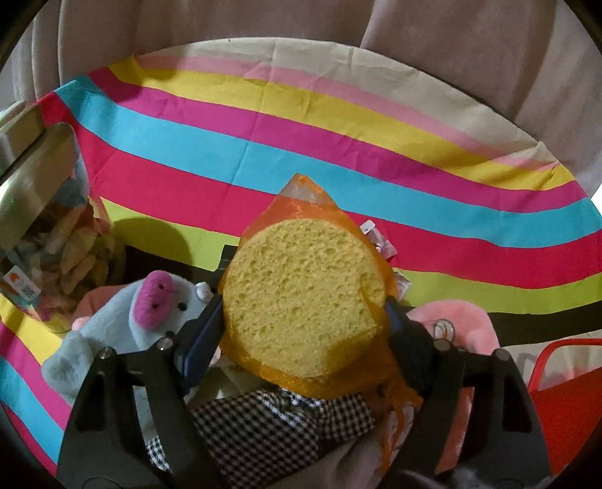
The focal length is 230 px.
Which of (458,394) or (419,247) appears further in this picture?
(419,247)

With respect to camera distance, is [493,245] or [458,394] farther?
[493,245]

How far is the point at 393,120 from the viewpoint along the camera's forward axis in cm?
25.6

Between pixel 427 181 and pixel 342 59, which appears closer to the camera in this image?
pixel 342 59

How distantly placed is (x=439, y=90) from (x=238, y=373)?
37.1 centimetres

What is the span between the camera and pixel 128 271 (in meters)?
0.168

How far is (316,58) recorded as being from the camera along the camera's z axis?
0.734ft

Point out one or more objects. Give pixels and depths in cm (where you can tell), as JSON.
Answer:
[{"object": "black-and-white checked cloth", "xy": [271, 425]}, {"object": "round yellow sponge", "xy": [305, 293], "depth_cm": 9.7}, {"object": "pink snout", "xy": [151, 312], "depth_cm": 9.8}, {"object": "red bag", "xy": [564, 406]}]

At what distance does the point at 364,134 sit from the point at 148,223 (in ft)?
0.912

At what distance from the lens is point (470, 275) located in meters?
0.213

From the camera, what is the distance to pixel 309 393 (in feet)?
0.297

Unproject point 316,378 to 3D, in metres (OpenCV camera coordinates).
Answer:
(0.006, 0.066, 0.094)

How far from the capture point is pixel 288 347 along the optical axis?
0.319 ft

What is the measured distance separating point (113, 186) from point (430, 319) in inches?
14.00

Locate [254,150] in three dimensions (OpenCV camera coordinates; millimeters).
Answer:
(-60, -106, 265)

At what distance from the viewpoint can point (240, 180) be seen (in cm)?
25.3

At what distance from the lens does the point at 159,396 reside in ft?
0.149

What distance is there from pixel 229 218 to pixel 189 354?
0.575ft
